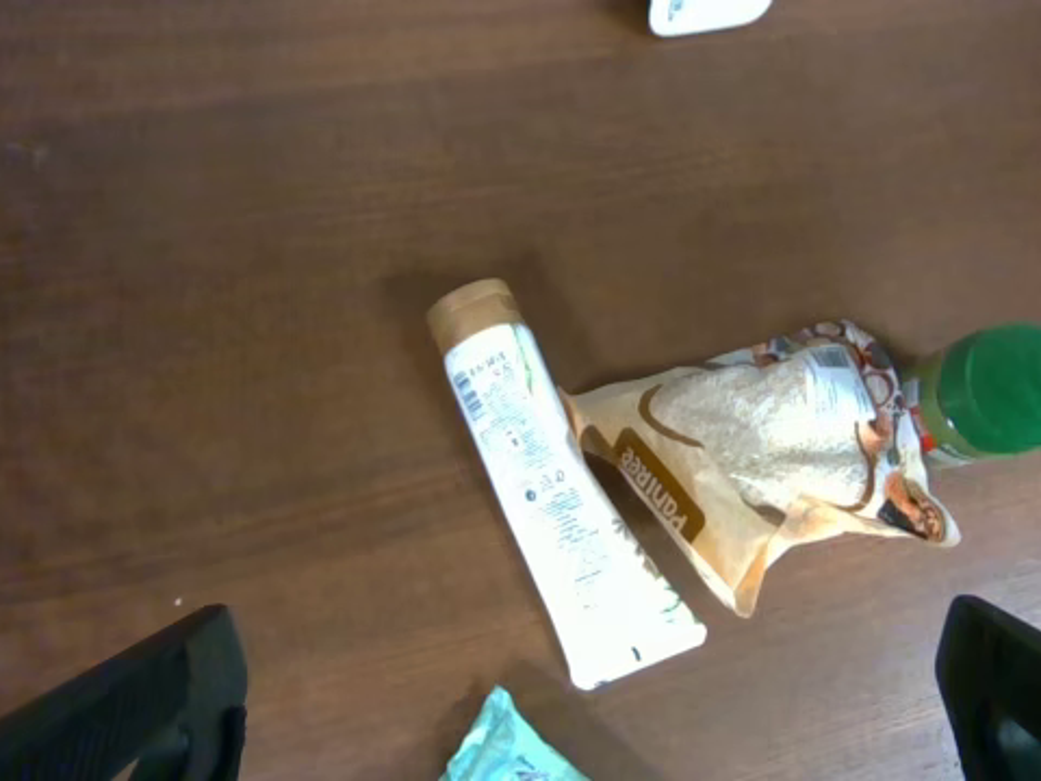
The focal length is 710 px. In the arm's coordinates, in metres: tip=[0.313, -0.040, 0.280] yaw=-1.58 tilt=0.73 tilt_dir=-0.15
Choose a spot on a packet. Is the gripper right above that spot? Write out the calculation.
Packet: pixel (760, 443)
Spot straight below the gripper: (521, 595)
Error right in the picture ≈ 0.126 m
Error up in the picture ≈ 0.081 m
Picture right, in the arm's axes = (cos(yaw), sin(yaw)) = (cos(-1.58), sin(-1.58)) = (-0.009, -1.000)
Picture up, in the arm's axes = (-sin(yaw), cos(yaw)) = (1.000, -0.009)
Move = error right × picture right + error up × picture up = 0.126 × (-0.009, -1.000) + 0.081 × (1.000, -0.009) = (0.080, -0.127) m
Goal = tip + move = (0.313, -0.040) + (0.080, -0.127) = (0.393, -0.167) m
Distance to move = √(0.080² + (-0.127)²) = 0.150 m
Lined up (within 0.02 m)? 0.150 ≥ 0.02, so no
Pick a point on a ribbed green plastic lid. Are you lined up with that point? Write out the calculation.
Ribbed green plastic lid: pixel (1011, 378)
Spot straight below the gripper: (521, 595)
Error right in the picture ≈ 0.240 m
Error up in the picture ≈ 0.108 m
Picture right, in the arm's axes = (cos(yaw), sin(yaw)) = (cos(-1.58), sin(-1.58)) = (-0.009, -1.000)
Picture up, in the arm's axes = (-sin(yaw), cos(yaw)) = (1.000, -0.009)
Move = error right × picture right + error up × picture up = 0.240 × (-0.009, -1.000) + 0.108 × (1.000, -0.009) = (0.106, -0.241) m
Goal = tip + move = (0.313, -0.040) + (0.106, -0.241) = (0.419, -0.281) m
Distance to move = √(0.106² + (-0.241)²) = 0.263 m
Lined up (within 0.02 m)? 0.263 ≥ 0.02, so no
